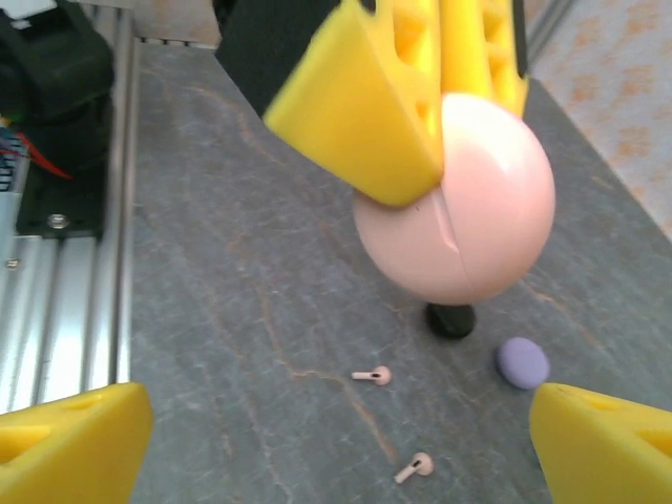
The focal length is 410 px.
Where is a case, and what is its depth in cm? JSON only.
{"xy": [467, 215], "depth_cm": 8.5}
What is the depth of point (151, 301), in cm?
35.2
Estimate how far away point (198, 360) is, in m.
0.333
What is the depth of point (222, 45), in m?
0.105
